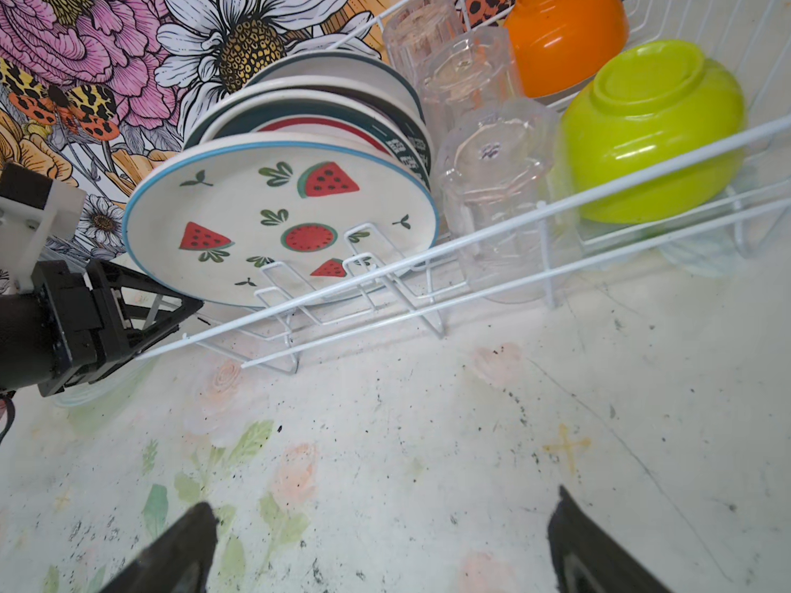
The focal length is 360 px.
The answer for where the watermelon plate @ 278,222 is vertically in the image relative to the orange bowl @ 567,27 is down.
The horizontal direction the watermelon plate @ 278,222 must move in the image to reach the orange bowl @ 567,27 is right.
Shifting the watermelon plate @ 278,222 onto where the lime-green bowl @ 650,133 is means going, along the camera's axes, 224 mm right, 39 mm up and 39 mm back.
